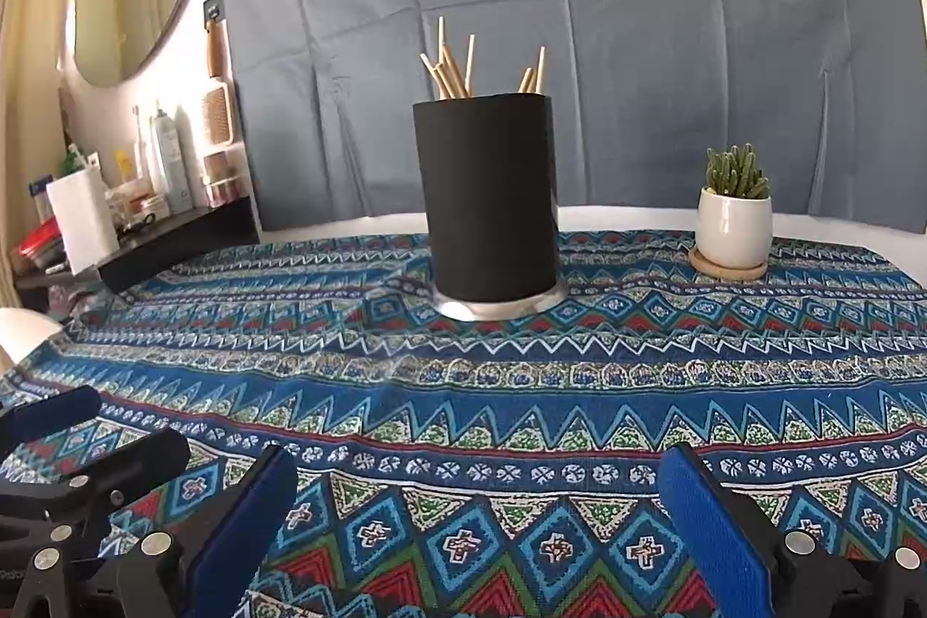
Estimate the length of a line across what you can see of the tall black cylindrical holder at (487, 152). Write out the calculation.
Actual size: about 9.8 cm
Edges: (427, 214), (555, 201)
Apparent size = sqrt((555 - 427)^2 + (214 - 201)^2) = 129 px
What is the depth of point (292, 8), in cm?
56.7
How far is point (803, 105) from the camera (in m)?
0.446
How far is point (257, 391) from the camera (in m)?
0.278
